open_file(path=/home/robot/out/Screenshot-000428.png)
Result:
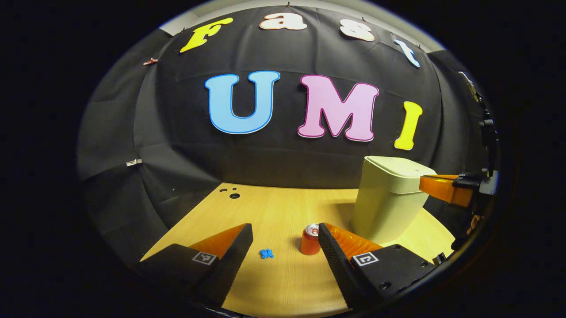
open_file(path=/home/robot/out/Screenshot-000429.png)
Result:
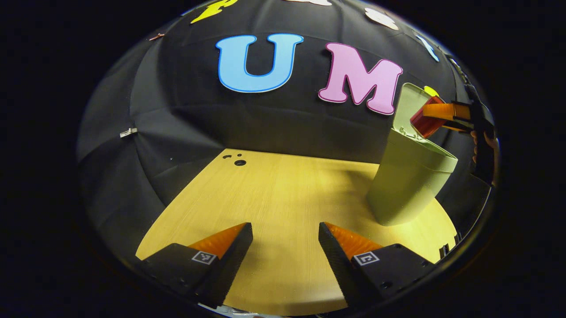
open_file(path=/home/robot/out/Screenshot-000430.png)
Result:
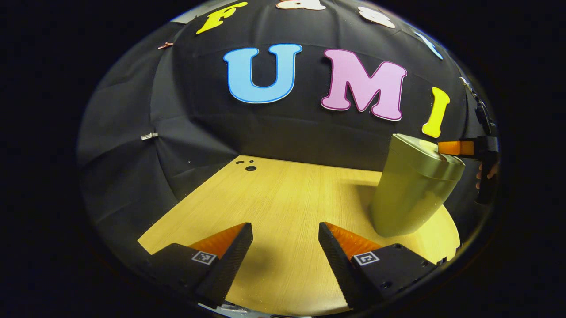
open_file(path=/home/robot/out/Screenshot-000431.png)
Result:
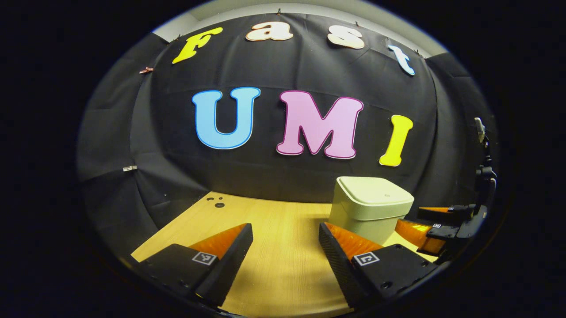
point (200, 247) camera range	84 mm.
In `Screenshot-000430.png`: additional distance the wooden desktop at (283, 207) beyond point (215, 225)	100 mm.
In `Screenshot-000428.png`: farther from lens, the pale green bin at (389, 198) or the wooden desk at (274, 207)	The wooden desk.
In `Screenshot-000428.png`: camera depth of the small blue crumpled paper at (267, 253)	328 mm.
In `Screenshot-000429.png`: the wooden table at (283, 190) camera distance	484 mm.
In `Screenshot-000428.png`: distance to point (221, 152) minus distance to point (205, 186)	-104 mm.
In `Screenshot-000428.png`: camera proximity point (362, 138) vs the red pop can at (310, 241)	The red pop can at (310, 241).
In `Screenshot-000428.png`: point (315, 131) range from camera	576 mm.
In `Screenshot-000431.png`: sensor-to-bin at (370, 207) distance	237 mm.
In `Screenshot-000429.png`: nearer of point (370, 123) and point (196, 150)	Point (370, 123).
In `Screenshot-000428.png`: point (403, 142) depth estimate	519 mm.
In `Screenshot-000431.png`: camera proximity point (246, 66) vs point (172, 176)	Point (246, 66).
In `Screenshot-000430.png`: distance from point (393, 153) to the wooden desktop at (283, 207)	384 mm.
